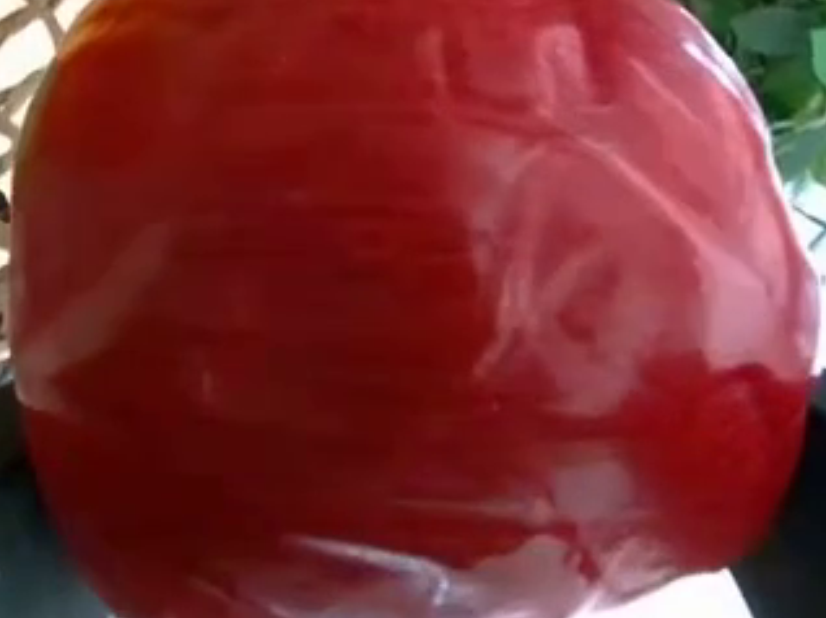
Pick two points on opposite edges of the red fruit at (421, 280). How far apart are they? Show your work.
Physical size ≈ 7.0 cm
Edge pixels: (14, 280), (816, 280)
Size in pixels = 816 − 14 = 802 px
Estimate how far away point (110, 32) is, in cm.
7.4
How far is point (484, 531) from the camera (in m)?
0.064
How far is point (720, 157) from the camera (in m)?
0.071
